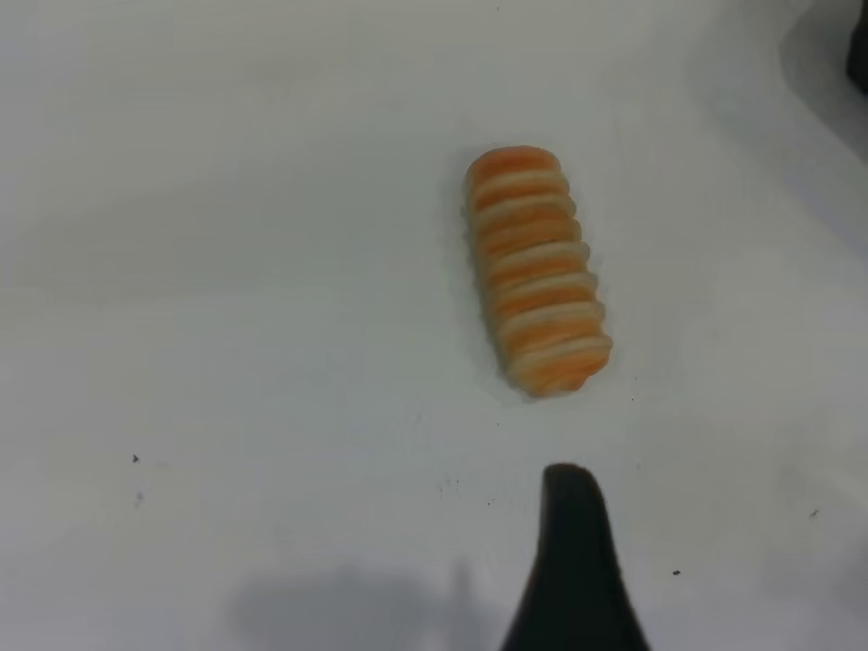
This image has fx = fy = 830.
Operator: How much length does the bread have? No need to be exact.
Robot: 147 mm
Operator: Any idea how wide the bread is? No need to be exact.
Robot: 64 mm
